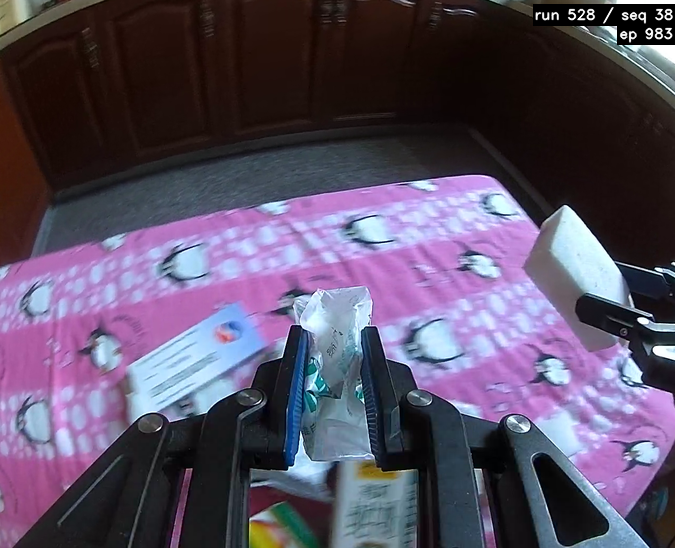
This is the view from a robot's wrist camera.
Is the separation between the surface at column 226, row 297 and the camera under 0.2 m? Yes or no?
No.

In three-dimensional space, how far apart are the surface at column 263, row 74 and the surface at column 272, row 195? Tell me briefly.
About 0.446 m, straight-line.

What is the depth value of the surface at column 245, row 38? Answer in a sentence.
The surface at column 245, row 38 sits about 0.832 m away.

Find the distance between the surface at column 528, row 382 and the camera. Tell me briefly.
0.255 m.

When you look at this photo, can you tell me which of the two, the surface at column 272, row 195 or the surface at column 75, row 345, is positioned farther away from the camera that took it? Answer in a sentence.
I think the surface at column 272, row 195.

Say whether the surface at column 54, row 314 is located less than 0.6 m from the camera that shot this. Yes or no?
Yes.

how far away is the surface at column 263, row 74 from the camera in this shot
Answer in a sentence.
Its depth is about 0.970 m.

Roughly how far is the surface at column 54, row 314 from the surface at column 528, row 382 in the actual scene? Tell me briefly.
Estimated: 0.470 m.

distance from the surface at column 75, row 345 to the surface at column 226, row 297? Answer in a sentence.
They're about 0.162 m apart.

